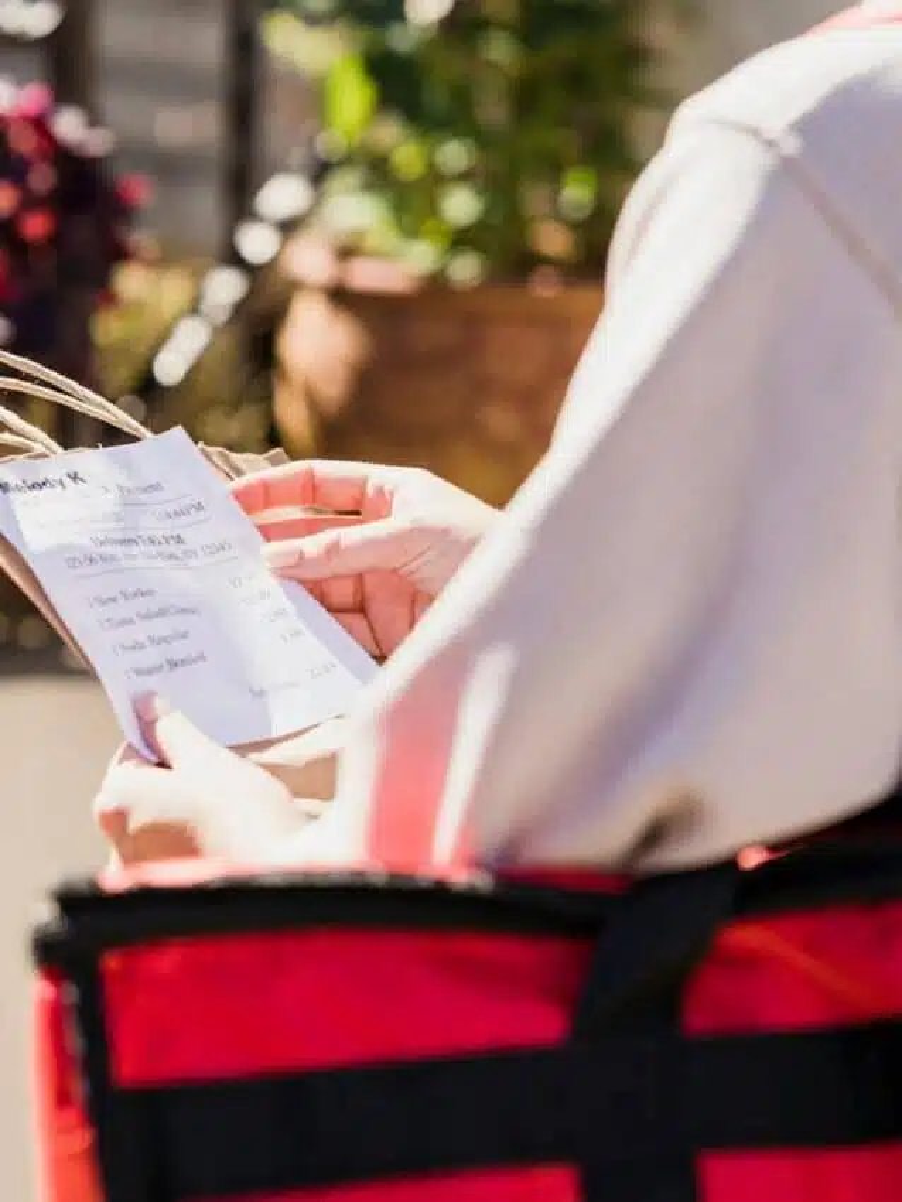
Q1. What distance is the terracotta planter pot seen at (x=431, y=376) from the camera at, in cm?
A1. 440.5 cm.

